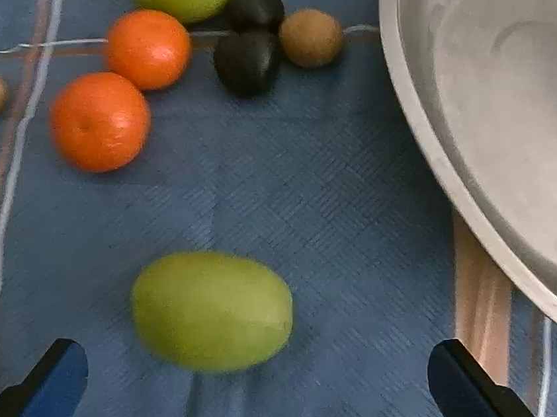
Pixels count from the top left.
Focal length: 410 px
### Which is smaller in real life, the green mango or the brown kiwi?
brown kiwi

### Measured from the green mango, is the brown kiwi up or down in the camera frame?
up

### The brown kiwi is the target. Which way does the green mango have to move in the image to reach it, right or left?
right

